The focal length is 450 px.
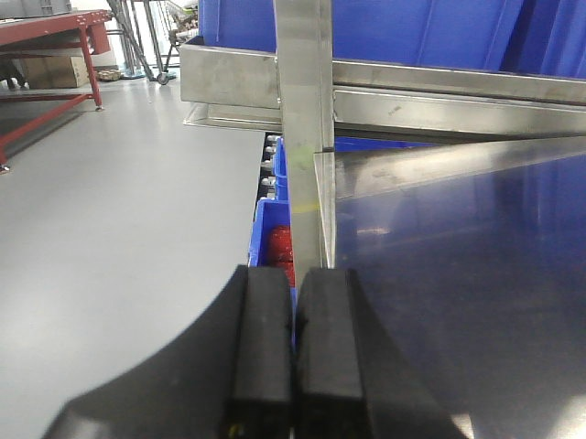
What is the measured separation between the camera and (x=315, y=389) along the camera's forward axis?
0.245ft

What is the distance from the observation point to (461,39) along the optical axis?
64.4cm

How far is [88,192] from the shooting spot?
7.373 ft

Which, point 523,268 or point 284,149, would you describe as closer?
point 523,268

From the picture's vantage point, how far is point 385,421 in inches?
2.57

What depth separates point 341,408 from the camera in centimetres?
7.2

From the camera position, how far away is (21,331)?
1383 millimetres

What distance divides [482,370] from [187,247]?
5.170 ft

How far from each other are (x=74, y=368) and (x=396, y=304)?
1.202 m

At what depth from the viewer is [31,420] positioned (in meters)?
1.112

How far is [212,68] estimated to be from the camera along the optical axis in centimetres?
57.4

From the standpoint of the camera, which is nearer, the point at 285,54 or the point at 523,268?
the point at 523,268

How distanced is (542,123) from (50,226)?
1918 millimetres

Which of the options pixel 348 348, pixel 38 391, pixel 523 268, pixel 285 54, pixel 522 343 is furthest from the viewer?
pixel 38 391

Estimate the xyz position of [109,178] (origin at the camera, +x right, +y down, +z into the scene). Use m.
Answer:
(-0.903, -0.107, 2.377)

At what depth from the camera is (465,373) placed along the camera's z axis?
258 millimetres

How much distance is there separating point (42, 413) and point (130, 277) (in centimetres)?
54.6

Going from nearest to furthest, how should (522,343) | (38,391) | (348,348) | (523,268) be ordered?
(348,348)
(522,343)
(523,268)
(38,391)

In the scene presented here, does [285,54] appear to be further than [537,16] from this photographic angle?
No

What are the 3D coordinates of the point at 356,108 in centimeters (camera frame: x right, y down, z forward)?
(9.1, -11.1, 55.4)

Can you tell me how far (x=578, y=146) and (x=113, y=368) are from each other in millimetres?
1197

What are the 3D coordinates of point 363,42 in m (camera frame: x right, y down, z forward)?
(0.116, -0.222, 0.641)
